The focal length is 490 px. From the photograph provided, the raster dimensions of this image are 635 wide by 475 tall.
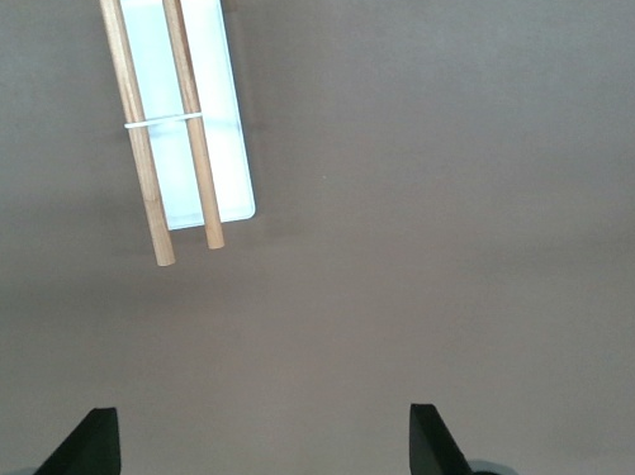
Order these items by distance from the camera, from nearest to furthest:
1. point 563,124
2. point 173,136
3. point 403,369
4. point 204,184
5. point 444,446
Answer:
point 444,446, point 204,184, point 173,136, point 563,124, point 403,369

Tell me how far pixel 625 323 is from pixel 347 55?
46.4 cm

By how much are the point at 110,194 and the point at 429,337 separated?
401 millimetres

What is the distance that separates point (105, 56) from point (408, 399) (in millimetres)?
523

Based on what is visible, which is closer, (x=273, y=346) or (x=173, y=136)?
(x=173, y=136)

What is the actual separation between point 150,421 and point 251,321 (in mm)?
184

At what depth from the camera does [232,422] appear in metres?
0.61

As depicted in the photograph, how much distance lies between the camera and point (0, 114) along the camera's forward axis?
492mm

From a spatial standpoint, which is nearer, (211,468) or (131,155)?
(131,155)

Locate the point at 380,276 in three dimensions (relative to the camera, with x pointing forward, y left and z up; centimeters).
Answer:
(57.1, -7.2, -4.5)

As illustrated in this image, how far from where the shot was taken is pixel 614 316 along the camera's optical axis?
607 mm

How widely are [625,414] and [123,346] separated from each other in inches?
25.03

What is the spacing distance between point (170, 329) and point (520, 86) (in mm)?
473

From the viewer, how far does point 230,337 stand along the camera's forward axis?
1.893 ft

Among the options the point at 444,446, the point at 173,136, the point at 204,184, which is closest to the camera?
the point at 444,446

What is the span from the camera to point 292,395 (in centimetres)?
60.4

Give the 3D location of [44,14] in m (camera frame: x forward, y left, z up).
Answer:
(0.471, 0.271, 0.222)

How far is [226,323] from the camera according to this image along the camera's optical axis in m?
0.57

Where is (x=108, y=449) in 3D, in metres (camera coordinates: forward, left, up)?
(0.142, 0.061, -0.062)

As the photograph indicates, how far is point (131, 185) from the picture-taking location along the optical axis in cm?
52.1

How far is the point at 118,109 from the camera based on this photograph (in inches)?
19.68

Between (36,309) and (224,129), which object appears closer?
(224,129)

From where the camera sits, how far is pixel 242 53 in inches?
19.50
